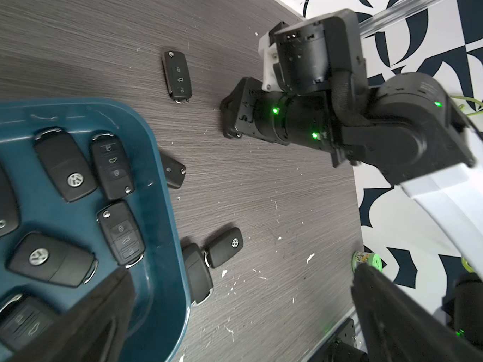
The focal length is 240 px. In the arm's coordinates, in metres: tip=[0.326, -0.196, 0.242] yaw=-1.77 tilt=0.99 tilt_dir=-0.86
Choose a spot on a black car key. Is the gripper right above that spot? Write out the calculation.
Black car key: at (59, 154)
Spot straight below the gripper: (98, 240)
Offset right in the image: about -0.047 m
Offset up in the image: about 0.078 m
Image right, in the arm's axes = (cos(yaw), sin(yaw)) = (cos(-1.77), sin(-1.77)) = (-0.198, -0.980)
Image up, in the arm's axes = (-sin(yaw), cos(yaw)) = (0.980, -0.198)
Move = offset right * image right + offset up * image up = -0.047 * (-0.198, -0.980) + 0.078 * (0.980, -0.198) = (0.086, 0.031) m
Target = tip + move = (0.326, -0.196) + (0.086, 0.031) = (0.412, -0.165) m
Length of the move = sqrt(0.086^2 + 0.031^2) = 0.091 m
Lined up (within 0.02 m)? 0.091 >= 0.02, so no
